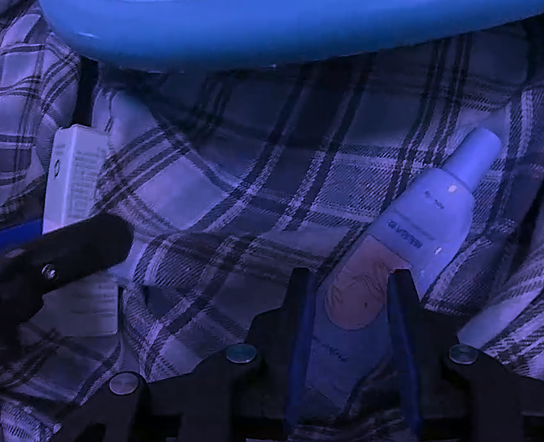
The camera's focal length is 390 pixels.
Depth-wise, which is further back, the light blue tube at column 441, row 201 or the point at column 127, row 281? the point at column 127, row 281
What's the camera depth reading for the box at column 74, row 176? 150 mm
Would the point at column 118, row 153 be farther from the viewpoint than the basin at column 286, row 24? yes
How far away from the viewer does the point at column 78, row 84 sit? 208 mm
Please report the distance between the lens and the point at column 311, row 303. 107 mm
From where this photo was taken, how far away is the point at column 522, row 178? 109 mm
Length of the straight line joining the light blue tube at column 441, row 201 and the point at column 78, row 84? 212 mm
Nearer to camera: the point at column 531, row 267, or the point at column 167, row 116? the point at column 531, row 267
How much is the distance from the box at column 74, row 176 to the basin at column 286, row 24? 116 mm
